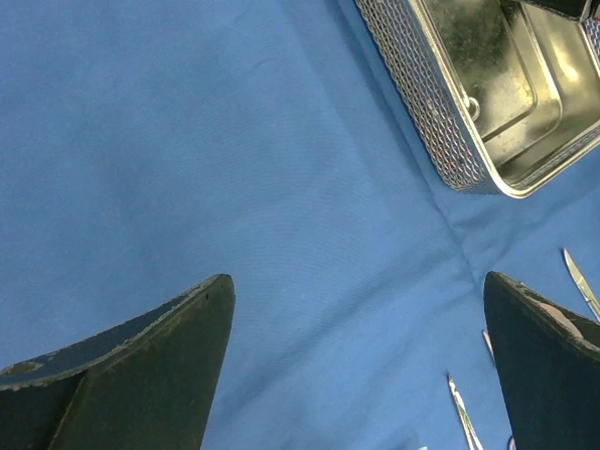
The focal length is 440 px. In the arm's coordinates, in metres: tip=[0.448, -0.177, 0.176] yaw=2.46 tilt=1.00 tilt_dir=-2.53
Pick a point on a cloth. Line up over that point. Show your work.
Cloth: at (172, 145)
Going straight down, the gripper lands at: (267, 269)
Offset right in the image ≈ -0.060 m
Offset up in the image ≈ 0.079 m
Image right, in the arm's axes = (cos(yaw), sin(yaw)) = (cos(2.46), sin(2.46)) = (-0.777, 0.630)
Image up, in the arm's axes = (-sin(yaw), cos(yaw)) = (-0.630, -0.777)
Move = offset right × image right + offset up × image up = -0.060 × (-0.777, 0.630) + 0.079 × (-0.630, -0.777) = (-0.003, -0.099) m
New position = tip + move = (0.448, -0.177) + (-0.003, -0.099) = (0.445, -0.276) m
Length of the move = √((-0.003)² + (-0.099)²) = 0.099 m
Lined up already (within 0.02 m)? 0.099 ≥ 0.02, so no
